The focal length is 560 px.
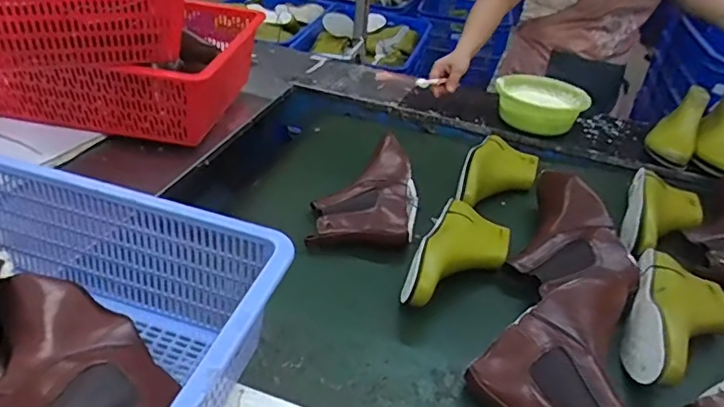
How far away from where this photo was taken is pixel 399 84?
1.296m

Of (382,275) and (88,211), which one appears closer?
(88,211)

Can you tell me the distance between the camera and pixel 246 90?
121.3cm

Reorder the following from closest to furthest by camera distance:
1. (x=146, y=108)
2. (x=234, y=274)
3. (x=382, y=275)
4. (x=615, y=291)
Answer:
(x=234, y=274) < (x=615, y=291) < (x=382, y=275) < (x=146, y=108)

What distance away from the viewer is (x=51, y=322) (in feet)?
1.782

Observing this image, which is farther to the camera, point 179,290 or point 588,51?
point 588,51

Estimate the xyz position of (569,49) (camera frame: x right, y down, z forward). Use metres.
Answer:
(0.514, -0.379, 1.369)

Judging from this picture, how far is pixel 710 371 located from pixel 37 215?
82.4 centimetres

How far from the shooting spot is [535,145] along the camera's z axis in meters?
1.130

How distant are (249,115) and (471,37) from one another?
49.8 centimetres

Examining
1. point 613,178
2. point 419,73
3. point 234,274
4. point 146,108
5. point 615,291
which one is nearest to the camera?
point 234,274

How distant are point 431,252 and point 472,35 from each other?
1.945 feet

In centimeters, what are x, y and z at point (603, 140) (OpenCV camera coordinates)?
(50.9, -13.4, 116.8)

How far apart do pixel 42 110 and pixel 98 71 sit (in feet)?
0.511

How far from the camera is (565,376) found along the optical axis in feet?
1.994

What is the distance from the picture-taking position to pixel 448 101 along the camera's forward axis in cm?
119.8

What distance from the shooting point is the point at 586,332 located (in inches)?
25.54

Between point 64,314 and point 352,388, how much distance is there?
1.035 ft

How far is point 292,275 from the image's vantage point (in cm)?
79.9

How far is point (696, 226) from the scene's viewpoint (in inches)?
35.96

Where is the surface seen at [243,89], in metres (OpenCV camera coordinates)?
(-0.258, -0.247, 1.211)

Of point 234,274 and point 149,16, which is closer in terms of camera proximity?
point 234,274

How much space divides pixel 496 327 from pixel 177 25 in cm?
63.6
